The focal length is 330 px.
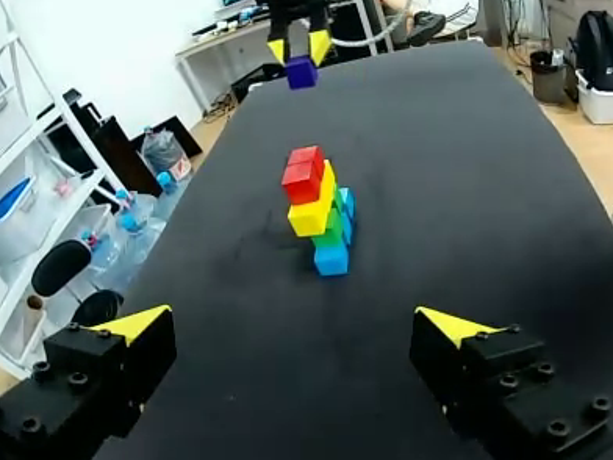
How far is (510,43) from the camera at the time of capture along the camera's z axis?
209.1 centimetres

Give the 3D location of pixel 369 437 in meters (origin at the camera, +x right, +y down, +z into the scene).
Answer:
(0.056, 0.181, 0.242)

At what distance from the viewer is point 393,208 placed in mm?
416

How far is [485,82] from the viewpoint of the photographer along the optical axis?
0.55m

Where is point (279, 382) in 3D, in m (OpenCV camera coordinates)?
(-0.026, 0.154, 0.306)

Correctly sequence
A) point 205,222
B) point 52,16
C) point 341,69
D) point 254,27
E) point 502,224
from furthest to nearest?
point 254,27, point 52,16, point 341,69, point 205,222, point 502,224

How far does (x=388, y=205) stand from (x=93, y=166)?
1.78m

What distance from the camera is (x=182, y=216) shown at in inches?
22.30

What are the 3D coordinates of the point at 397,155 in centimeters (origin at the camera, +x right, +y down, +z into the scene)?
(14.1, -11.2, 48.3)

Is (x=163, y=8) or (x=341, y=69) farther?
(x=163, y=8)

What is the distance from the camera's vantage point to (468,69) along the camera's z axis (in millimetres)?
598

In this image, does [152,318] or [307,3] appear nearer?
[152,318]

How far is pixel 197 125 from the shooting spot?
2893 millimetres

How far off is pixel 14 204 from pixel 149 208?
2.133 ft

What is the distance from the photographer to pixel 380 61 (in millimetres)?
762

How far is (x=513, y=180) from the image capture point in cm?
37.0

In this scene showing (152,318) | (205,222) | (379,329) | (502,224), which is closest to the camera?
(152,318)

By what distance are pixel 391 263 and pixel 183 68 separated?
9.925 ft

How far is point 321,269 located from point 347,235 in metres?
0.06

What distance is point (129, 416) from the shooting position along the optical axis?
69 millimetres

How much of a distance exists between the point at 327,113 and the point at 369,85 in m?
0.13

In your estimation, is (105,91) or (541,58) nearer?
(541,58)

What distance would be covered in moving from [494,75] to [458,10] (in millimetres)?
1619
